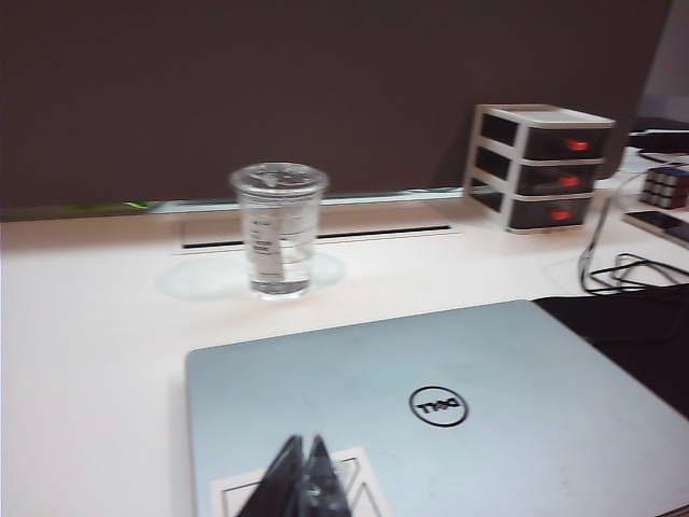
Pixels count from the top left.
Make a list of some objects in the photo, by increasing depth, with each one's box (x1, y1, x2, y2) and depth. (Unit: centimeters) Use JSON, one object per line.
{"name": "silver Dell laptop", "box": [187, 302, 689, 517], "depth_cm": 33.5}
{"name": "clear plastic cup", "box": [230, 163, 328, 298], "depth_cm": 44.5}
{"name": "black cloth", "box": [534, 284, 689, 418], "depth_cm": 46.2}
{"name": "black cable", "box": [578, 171, 689, 295], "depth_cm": 57.6}
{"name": "small plastic drawer organizer", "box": [465, 104, 615, 233], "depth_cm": 66.4}
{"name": "black smartphone", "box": [622, 211, 689, 249], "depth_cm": 76.7}
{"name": "Rubik's cube", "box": [639, 167, 689, 209], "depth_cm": 83.2}

